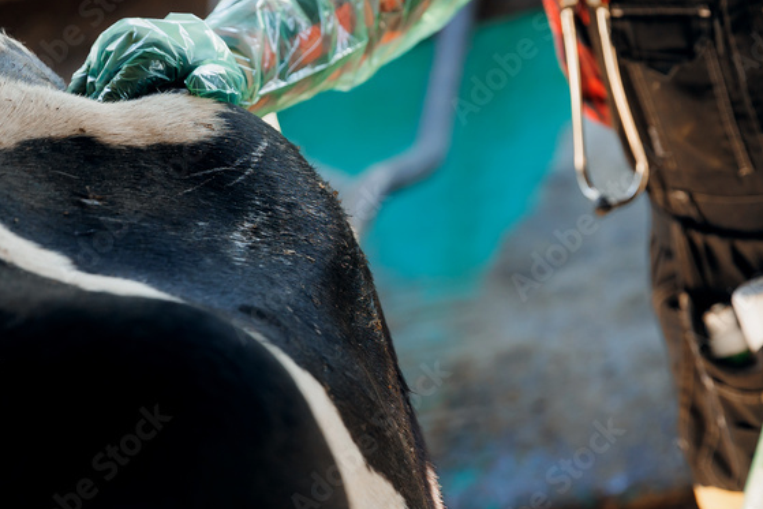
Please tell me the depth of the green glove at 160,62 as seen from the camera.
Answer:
38.9 inches
